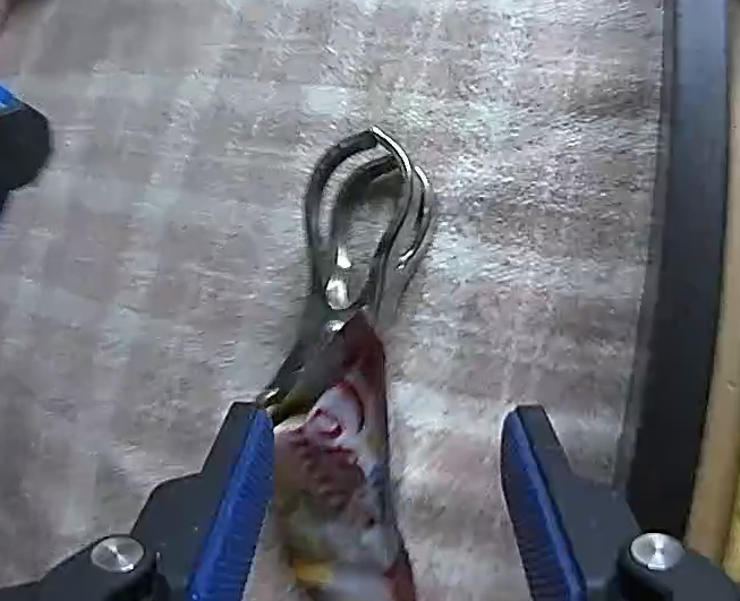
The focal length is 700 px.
the spot at pixel <732, 269> z-depth = 151 mm
the spot at pixel <474, 540> z-depth = 164 mm
the spot at pixel <461, 152> z-depth = 185 mm
the spot at pixel <35, 204> z-depth = 231 mm
the spot at pixel <386, 598> z-depth = 166 mm
the spot at pixel <543, 35> z-depth = 184 mm
